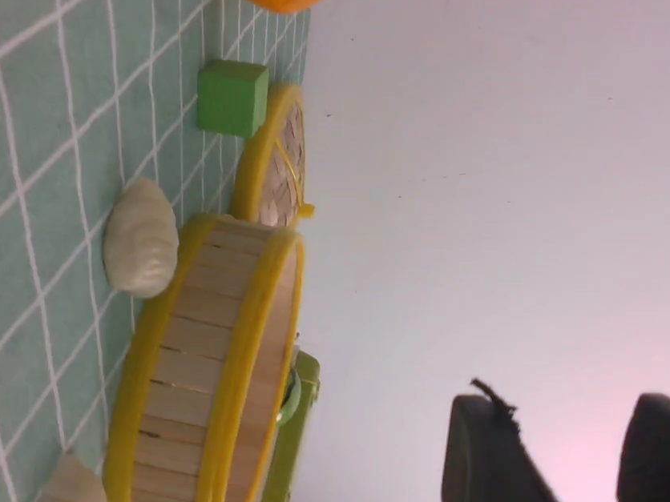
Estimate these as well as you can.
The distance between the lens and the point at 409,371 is 38.5 inches.
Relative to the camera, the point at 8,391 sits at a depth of 10.0 inches.
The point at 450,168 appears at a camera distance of 32.2 inches.
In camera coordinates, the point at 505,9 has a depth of 28.6 inches.
